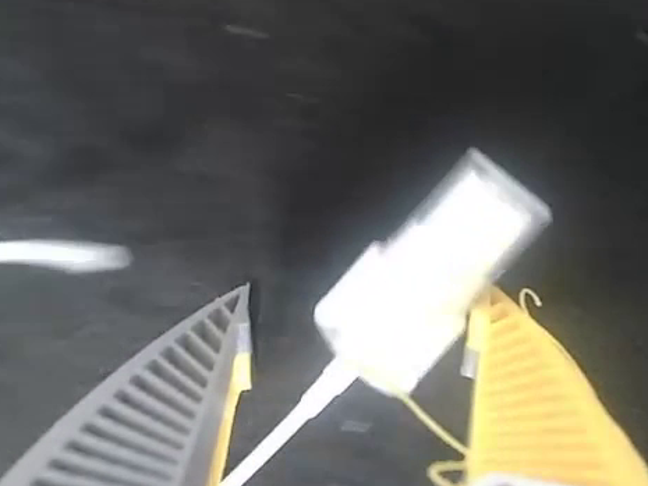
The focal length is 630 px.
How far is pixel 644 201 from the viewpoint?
0.393 feet

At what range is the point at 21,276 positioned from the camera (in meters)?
0.146

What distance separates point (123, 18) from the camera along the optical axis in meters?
0.122

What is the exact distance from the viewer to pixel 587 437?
0.090 meters

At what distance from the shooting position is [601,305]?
128 mm

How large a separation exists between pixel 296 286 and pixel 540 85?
0.063 m

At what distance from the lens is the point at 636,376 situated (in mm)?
132

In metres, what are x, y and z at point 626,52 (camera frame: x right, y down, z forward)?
(0.054, -0.034, 0.112)

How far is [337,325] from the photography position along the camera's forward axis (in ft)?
0.409

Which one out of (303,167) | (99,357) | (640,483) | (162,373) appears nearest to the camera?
(640,483)

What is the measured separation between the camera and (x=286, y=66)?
119mm

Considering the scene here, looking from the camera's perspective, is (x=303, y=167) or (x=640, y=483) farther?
(x=303, y=167)

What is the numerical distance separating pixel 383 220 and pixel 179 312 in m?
0.051

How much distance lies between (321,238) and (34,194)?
0.064 m

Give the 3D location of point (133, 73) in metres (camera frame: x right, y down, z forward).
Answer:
(-0.038, -0.034, 0.125)

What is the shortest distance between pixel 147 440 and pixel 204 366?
0.019 metres

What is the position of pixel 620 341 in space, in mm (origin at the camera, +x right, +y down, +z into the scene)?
(60, 20, 130)

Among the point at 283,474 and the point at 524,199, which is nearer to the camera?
the point at 524,199

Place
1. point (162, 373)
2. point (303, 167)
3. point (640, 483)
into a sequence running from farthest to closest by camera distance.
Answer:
point (303, 167), point (162, 373), point (640, 483)

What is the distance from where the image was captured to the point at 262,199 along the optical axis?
0.426ft

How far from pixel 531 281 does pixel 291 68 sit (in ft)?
0.210

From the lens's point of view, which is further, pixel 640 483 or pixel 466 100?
pixel 466 100

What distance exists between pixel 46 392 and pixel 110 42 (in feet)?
0.283
